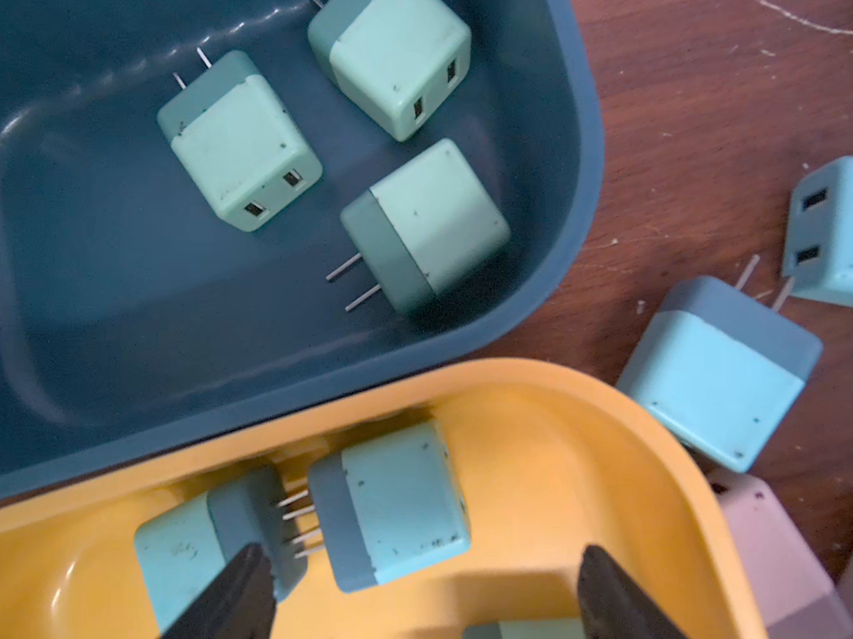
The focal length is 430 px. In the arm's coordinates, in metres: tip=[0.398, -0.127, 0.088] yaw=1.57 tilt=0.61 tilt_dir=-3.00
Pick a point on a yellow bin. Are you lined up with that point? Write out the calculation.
Yellow bin: pixel (567, 457)
Spot straight below the gripper: (431, 494)
Gap right in the picture ≈ 0.048 m
Gap up in the picture ≈ 0.008 m
Picture right, in the arm's axes = (cos(yaw), sin(yaw)) = (cos(1.57), sin(1.57)) = (0.001, 1.000)
Picture up, in the arm's axes = (-sin(yaw), cos(yaw)) = (-1.000, 0.001)
Move = gap right × picture right + gap up × picture up = 0.048 × (0.001, 1.000) + 0.008 × (-1.000, 0.001) = (-0.008, 0.048) m
Goal = tip + move = (0.398, -0.127) + (-0.008, 0.048) = (0.390, -0.079) m
Length of the move = √((-0.008)² + 0.048²) = 0.049 m
Lined up (within 0.02 m)? 0.049 ≥ 0.02, so no
